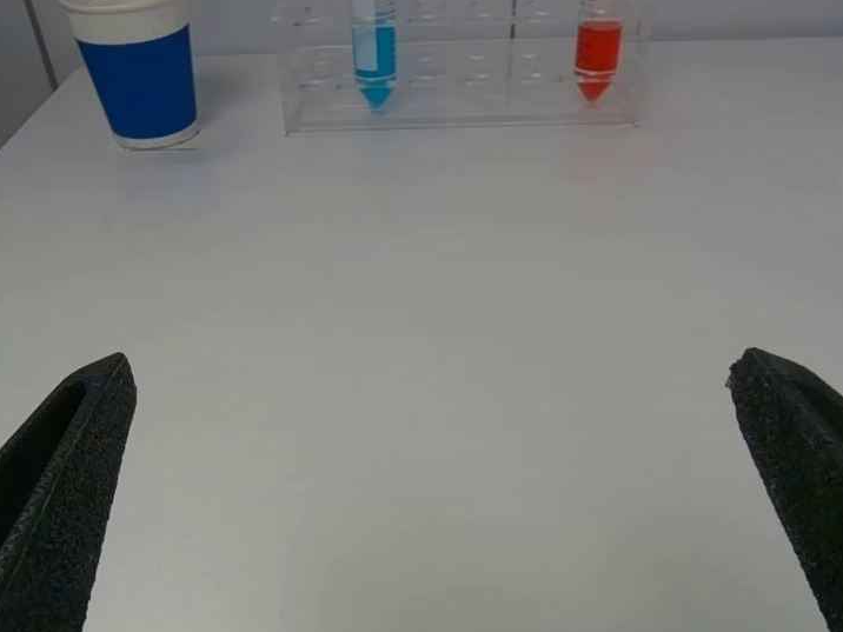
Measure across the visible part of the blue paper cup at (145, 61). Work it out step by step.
Real span ≈ 6.5 cm
Opposite edges: (87, 66), (191, 58)
Span in pixels = √((191 − 87)² + (66 − 58)²) = 104 px
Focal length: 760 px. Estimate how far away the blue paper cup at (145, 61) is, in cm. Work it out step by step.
Distance from the camera = focal length × real span / span in pixels = 760 × 6.5 / 104 = 47.5 cm
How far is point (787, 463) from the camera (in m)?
0.106
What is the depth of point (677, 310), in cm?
35.5
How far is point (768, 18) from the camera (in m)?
0.635
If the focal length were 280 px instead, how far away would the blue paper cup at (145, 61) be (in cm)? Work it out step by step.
Distance from the camera = focal length × real span / span in pixels = 280 × 6.5 / 104 = 17.5 cm
